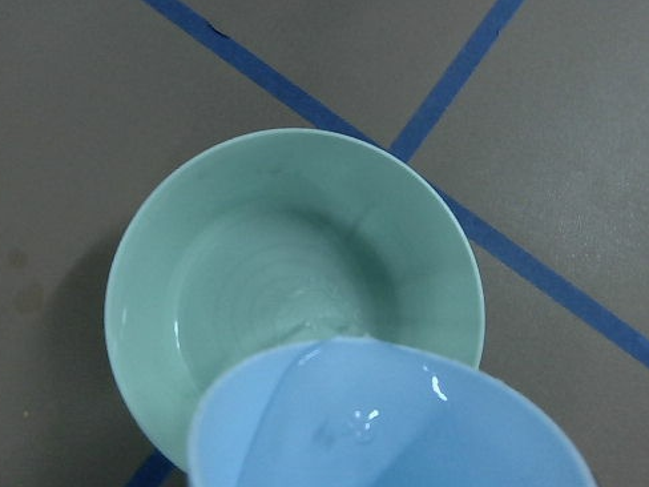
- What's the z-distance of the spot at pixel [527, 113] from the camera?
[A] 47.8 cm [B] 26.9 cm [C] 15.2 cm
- [B] 26.9 cm
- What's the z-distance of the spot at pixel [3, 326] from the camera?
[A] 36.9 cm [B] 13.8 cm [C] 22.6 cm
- [C] 22.6 cm
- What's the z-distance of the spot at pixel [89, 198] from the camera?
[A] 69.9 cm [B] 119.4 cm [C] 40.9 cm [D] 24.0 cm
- [D] 24.0 cm
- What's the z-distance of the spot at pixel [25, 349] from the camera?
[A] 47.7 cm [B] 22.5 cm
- [B] 22.5 cm
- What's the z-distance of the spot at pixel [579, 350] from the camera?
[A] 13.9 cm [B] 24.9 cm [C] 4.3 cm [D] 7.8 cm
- [B] 24.9 cm
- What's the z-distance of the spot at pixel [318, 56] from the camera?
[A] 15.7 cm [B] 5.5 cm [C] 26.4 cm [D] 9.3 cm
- [C] 26.4 cm
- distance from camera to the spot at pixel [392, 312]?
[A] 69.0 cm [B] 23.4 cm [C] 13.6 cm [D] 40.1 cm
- [B] 23.4 cm
